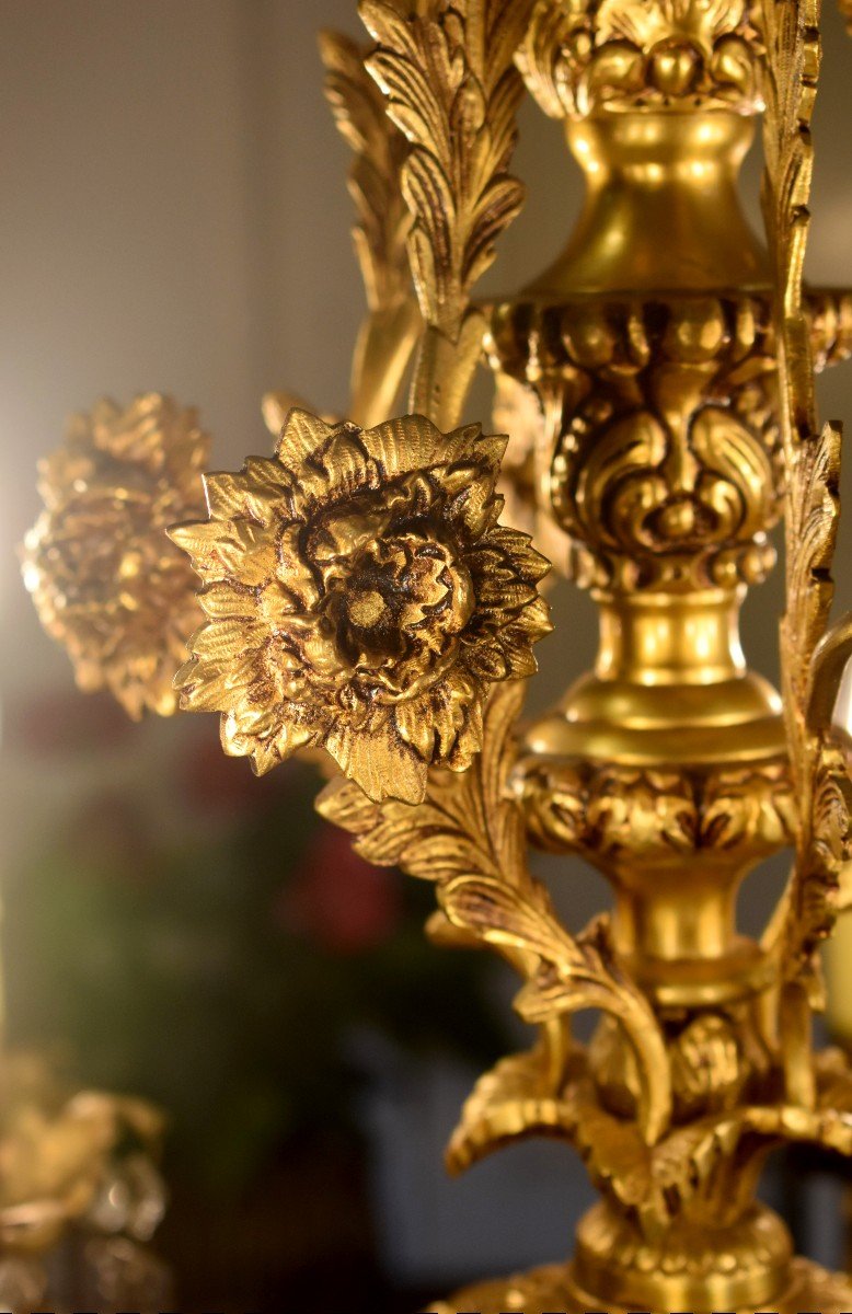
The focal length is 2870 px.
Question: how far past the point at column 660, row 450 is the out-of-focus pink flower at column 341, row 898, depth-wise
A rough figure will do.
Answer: 24 inches

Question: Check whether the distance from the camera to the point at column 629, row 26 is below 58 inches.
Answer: Yep

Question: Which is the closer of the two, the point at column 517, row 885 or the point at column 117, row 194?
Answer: The point at column 517, row 885

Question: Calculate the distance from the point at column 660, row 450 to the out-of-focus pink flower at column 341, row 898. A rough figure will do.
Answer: 25 inches

